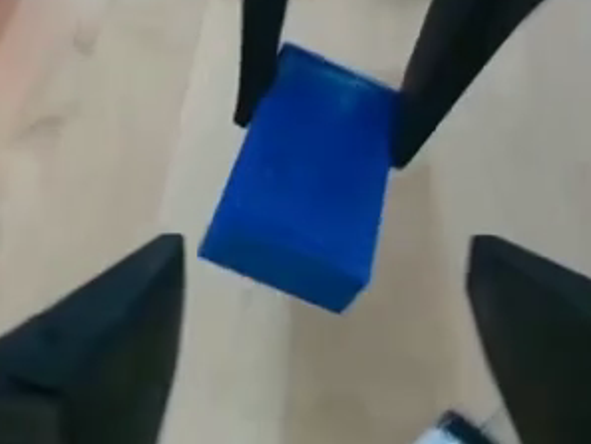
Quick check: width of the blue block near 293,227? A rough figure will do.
3 cm

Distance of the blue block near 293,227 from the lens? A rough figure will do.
13 cm

